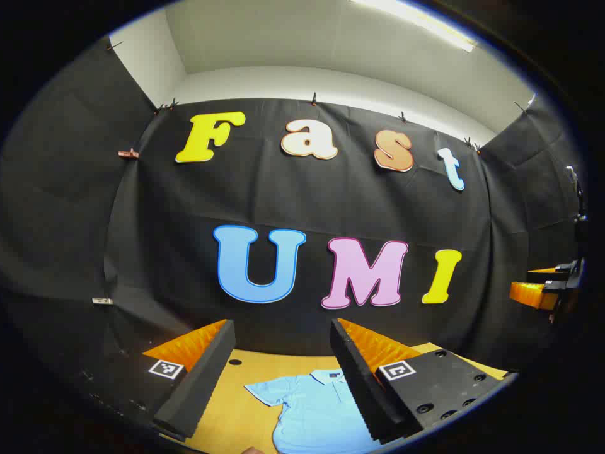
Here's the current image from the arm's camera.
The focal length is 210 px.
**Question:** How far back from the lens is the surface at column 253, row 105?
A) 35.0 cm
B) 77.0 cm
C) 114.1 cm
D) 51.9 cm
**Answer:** B

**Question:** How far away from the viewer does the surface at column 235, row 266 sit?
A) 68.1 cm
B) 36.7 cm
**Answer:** A

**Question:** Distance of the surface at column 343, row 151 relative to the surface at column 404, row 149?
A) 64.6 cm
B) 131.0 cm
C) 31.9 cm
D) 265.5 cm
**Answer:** C

